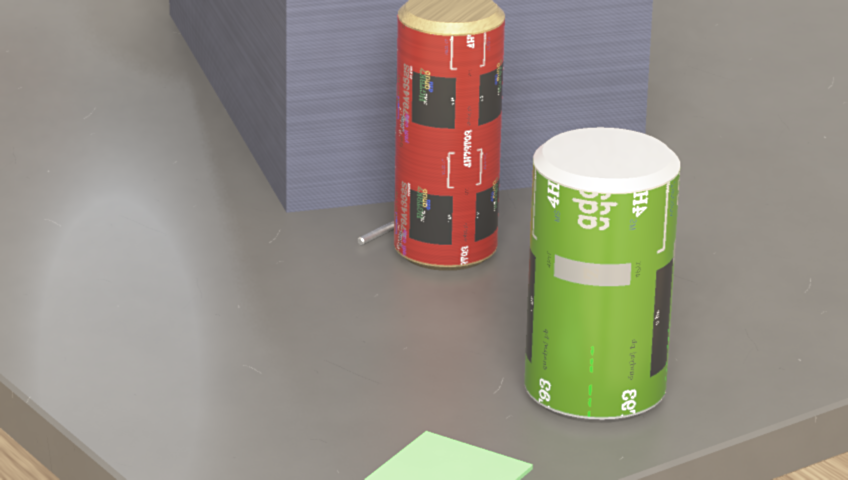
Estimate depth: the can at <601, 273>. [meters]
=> 1.28 m
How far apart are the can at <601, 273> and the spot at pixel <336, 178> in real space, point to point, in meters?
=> 0.27 m
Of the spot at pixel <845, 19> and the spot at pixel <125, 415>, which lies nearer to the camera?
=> the spot at pixel <125, 415>
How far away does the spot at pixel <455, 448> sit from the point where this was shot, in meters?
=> 1.29 m
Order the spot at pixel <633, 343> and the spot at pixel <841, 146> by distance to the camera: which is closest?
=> the spot at pixel <633, 343>
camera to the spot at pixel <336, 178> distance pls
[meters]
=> 1.52 m
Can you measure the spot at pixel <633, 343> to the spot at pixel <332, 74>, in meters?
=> 0.27 m
